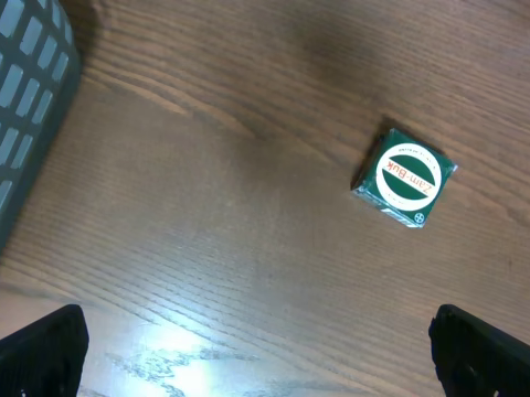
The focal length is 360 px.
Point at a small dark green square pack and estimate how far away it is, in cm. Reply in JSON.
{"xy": [409, 172], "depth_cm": 29.9}
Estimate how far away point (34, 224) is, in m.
0.311
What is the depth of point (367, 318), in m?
0.314
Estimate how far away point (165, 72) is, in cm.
32.6
